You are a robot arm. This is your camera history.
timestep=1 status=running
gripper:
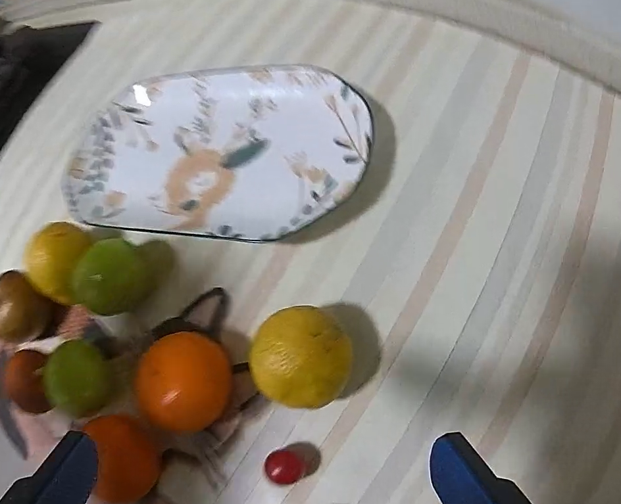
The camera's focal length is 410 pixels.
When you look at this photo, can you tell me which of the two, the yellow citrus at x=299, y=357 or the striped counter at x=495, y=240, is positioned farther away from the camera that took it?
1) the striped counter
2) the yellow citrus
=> 1)
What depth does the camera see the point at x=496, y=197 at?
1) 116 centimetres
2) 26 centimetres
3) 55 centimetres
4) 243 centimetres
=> 2)
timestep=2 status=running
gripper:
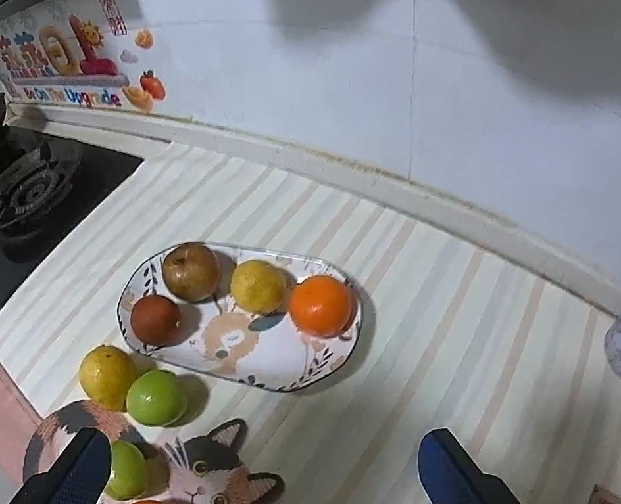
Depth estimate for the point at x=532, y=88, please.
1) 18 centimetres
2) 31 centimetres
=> 2)
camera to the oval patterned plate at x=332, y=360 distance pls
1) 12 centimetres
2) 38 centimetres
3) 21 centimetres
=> 2)
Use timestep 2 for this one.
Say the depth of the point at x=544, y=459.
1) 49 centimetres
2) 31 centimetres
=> 2)
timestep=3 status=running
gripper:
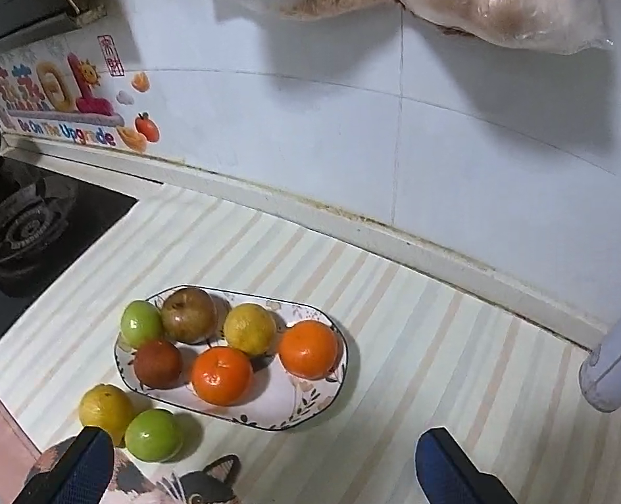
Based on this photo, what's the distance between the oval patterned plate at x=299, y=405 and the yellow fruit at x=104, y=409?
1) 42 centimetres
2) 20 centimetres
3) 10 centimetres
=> 2)
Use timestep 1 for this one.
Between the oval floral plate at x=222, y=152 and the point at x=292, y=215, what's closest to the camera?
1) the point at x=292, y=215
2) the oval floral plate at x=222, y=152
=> 1)
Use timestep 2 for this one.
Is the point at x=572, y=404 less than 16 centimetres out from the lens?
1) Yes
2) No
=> 2)
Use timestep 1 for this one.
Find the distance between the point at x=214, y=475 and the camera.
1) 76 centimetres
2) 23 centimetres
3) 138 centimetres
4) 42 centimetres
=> 2)
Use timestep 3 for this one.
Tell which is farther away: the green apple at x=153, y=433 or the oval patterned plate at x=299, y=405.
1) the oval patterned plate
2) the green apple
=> 1)
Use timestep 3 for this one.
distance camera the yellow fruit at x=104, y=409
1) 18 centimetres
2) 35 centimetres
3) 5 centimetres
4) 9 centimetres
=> 2)
